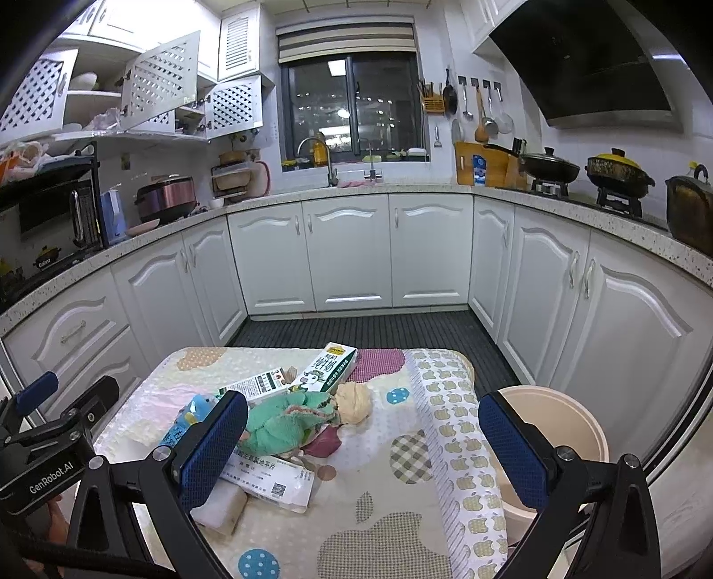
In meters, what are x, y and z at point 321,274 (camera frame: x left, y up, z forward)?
(0.214, 0.239, 1.542)

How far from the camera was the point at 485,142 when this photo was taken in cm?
135.2

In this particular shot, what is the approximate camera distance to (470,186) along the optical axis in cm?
125.5

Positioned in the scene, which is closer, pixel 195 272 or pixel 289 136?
pixel 195 272

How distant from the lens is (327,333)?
1.510 meters

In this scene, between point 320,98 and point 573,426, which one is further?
point 320,98

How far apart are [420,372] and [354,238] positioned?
3.791 ft

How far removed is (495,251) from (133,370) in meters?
1.540

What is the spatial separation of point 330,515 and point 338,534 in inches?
0.94

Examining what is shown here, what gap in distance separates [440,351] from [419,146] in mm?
1884

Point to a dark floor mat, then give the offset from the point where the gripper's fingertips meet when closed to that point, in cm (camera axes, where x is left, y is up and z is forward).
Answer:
[369, 327], offset (-5.7, -2.4, 140.5)

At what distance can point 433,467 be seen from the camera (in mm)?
261

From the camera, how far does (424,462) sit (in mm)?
268

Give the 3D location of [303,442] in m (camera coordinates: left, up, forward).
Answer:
(0.064, -0.145, 0.290)

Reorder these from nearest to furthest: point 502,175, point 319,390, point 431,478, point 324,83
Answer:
1. point 431,478
2. point 319,390
3. point 502,175
4. point 324,83

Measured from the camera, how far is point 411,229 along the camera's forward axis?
140.0 centimetres

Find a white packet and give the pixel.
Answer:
[272, 479]

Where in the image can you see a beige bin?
(556, 427)

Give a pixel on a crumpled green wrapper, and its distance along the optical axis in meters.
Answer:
(285, 422), 0.251 meters

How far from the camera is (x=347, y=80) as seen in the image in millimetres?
1511

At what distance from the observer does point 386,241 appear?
1.438 metres
